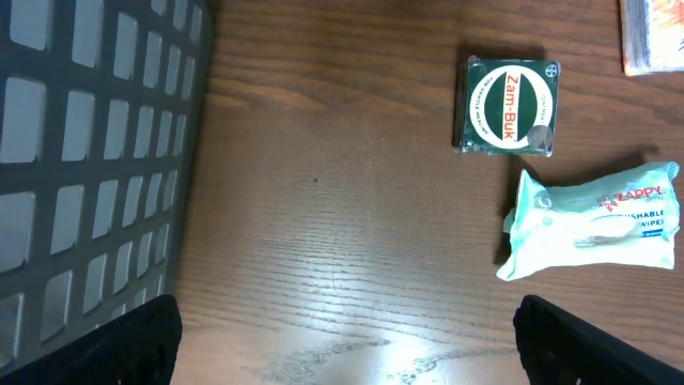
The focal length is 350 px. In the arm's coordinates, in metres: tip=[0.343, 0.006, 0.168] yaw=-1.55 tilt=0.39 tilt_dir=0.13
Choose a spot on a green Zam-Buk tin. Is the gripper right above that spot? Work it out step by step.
Green Zam-Buk tin: at (507, 97)
Spot straight below the gripper: (352, 220)
Gap right in the picture ≈ 0.103 m
Gap up in the picture ≈ 0.089 m
Picture right, in the arm's axes = (cos(yaw), sin(yaw)) = (cos(-1.55), sin(-1.55)) = (0.021, -1.000)
Picture up, in the arm's axes = (-sin(yaw), cos(yaw)) = (1.000, 0.021)
Move = gap right × picture right + gap up × picture up = 0.103 × (0.021, -1.000) + 0.089 × (1.000, 0.021) = (0.091, -0.101) m
Goal = tip + move = (0.343, 0.006) + (0.091, -0.101) = (0.434, -0.095) m
Distance to move = √(0.091² + (-0.101)²) = 0.136 m
Lined up (within 0.02 m)? 0.136 ≥ 0.02, so no
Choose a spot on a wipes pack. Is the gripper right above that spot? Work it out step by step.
Wipes pack: at (604, 220)
Spot straight below the gripper: (352, 220)
Gap right in the picture ≈ 0.165 m
Gap up in the picture ≈ 0.009 m
Picture right, in the arm's axes = (cos(yaw), sin(yaw)) = (cos(-1.55), sin(-1.55)) = (0.021, -1.000)
Picture up, in the arm's axes = (-sin(yaw), cos(yaw)) = (1.000, 0.021)
Move = gap right × picture right + gap up × picture up = 0.165 × (0.021, -1.000) + 0.009 × (1.000, 0.021) = (0.012, -0.165) m
Goal = tip + move = (0.343, 0.006) + (0.012, -0.165) = (0.355, -0.159) m
Distance to move = √(0.012² + (-0.165)²) = 0.165 m
Lined up (within 0.02 m)? 0.165 ≥ 0.02, so no
